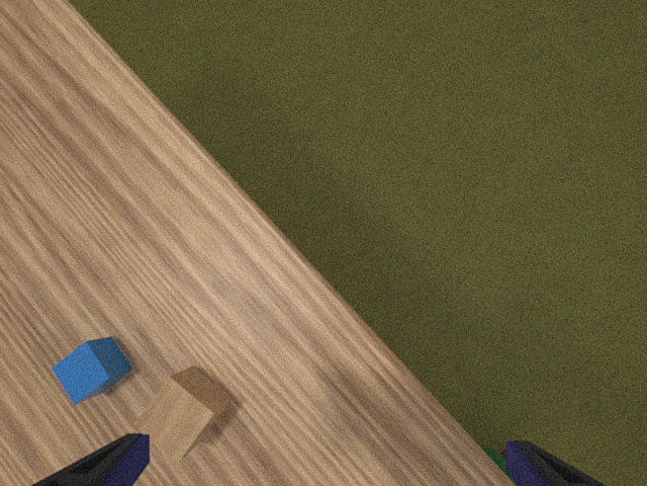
Query: the cube @ (182, 412) or the block @ (91, 369) closer to fingers
[a] the cube [b] the block
Result: [a] the cube
Query: Given the gripper's current pointing direction, how far ahead of the fingertips is the spot at pixel (148, 190)?
[a] 315 millimeters [b] 641 millimeters [c] 1304 millimeters [d] 155 millimeters
Result: [d] 155 millimeters
Query: State the gripper-frame displacement from the fingertips to the spot at pixel (117, 282).
[a] 129 millimeters right, then 19 millimeters up, then 145 millimeters forward [b] 129 millimeters left, then 19 millimeters up, then 145 millimeters forward
Result: [b] 129 millimeters left, then 19 millimeters up, then 145 millimeters forward
Query: sideways and vertical correction to aim the gripper at the spot at pixel (148, 190)?
[a] 112 millimeters right, then 76 millimeters up [b] 112 millimeters left, then 76 millimeters up [c] 112 millimeters right, then 76 millimeters down [d] 112 millimeters left, then 76 millimeters down
Result: [b] 112 millimeters left, then 76 millimeters up
Query: From the jaws, how far left or right is the spot at pixel (447, 430)?
[a] 66 millimeters left [b] 66 millimeters right
Result: [b] 66 millimeters right
Query: The spot at pixel (447, 430): how far in front of the fingers, along the direction the hand points?
[a] 117 millimeters [b] 59 millimeters
Result: [a] 117 millimeters
